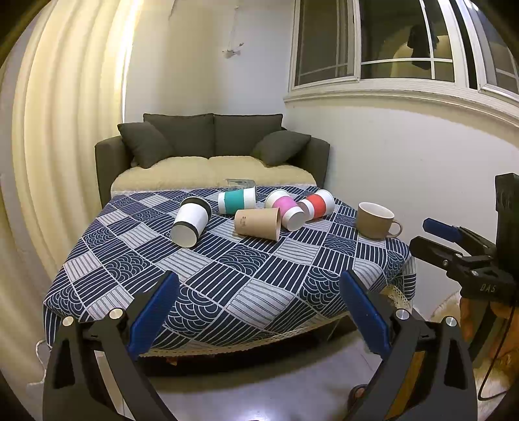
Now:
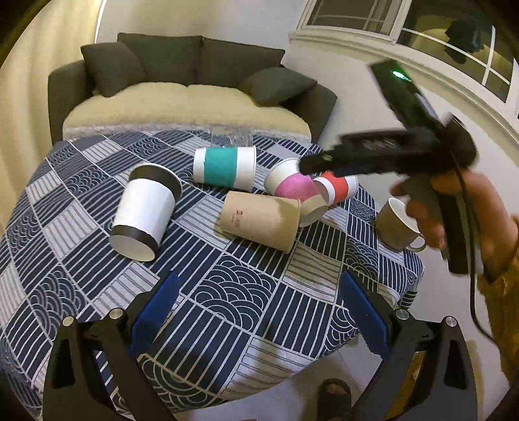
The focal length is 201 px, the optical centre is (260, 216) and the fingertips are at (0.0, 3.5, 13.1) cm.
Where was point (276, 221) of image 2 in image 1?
[265, 219]
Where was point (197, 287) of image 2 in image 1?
[220, 256]
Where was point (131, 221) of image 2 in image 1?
[185, 220]
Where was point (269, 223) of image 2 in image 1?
[261, 221]
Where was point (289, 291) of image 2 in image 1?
[278, 259]
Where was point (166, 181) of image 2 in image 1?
[203, 205]
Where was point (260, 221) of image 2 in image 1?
[256, 220]
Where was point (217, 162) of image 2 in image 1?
[232, 198]
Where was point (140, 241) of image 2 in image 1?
[189, 229]
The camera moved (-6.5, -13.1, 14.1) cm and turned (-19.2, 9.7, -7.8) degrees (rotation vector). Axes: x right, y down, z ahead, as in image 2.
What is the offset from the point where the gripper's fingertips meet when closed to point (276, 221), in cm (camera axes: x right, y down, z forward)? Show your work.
Match in image 1: (265, 219)
Lens distortion: small
With the camera's turn undone = (265, 219) rotated by (19.2, -9.7, 7.8) degrees = (234, 147)
Parallax in y = 147 - 221 = -74 px
Pixels from centre = 147 - 216 = -69 px
Depth = (focal length * move down - pixels from centre * move ahead) / parallax = (201 * (-13.1) - (-69) * 14.1) / (-74) = (-2633.1 - (-972.9)) / (-74) = -1660.2 / (-74) = 22.4 cm
Right of the camera = (x - centre x) * depth / focal length = (276 - 260) * 22.4 / 201 = 1.8 cm
Down from the camera = (y - centre y) * depth / focal length = (221 - 216) * 22.4 / 201 = 0.6 cm
From the fingertips = (right, down, depth) - fingertips = (1.8, 0.6, 22.4) - (0.0, 3.5, 13.1) = (1.8, -2.9, 9.3) cm
Would closing now pinch that exact spot? no
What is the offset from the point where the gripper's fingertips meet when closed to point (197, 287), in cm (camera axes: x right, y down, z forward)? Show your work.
Match in image 1: (220, 256)
Lens distortion: small
With the camera's turn undone = (220, 256) rotated by (19.2, -9.7, 7.8) degrees = (182, 180)
Parallax in y = 180 - 287 = -107 px
Pixels from centre = 180 - 216 = -36 px
Depth = (focal length * move down - pixels from centre * move ahead) / parallax = (201 * (-13.1) - (-36) * 14.1) / (-107) = (-2633.1 - (-507.6)) / (-107) = -2125.5 / (-107) = 19.9 cm
Right of the camera ≈ -6.8 cm
Down from the camera ≈ 7.6 cm
From the fingertips = (right, down, depth) - fingertips = (-6.8, 7.6, 19.9) - (0.0, 3.5, 13.1) = (-6.8, 4.1, 6.8) cm
Would closing now pinch that exact spot? no
